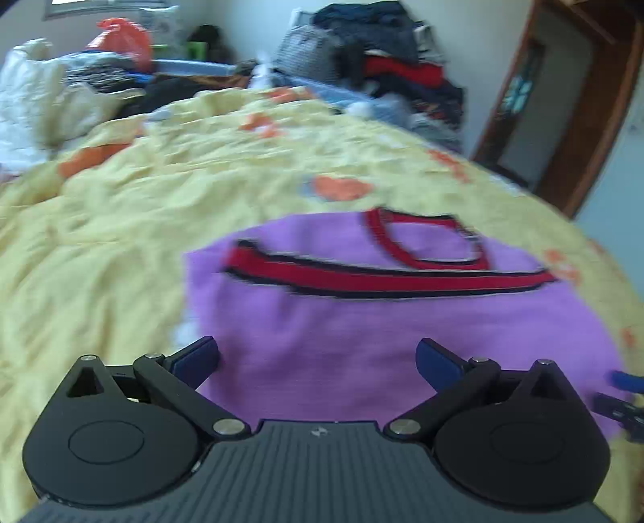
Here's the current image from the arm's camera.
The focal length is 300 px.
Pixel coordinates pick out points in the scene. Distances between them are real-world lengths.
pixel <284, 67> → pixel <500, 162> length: 325 cm
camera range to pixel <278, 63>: 158 cm
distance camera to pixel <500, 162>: 336 cm
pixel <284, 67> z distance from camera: 155 cm
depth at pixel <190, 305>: 18 cm
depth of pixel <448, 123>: 177 cm
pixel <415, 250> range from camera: 29 cm
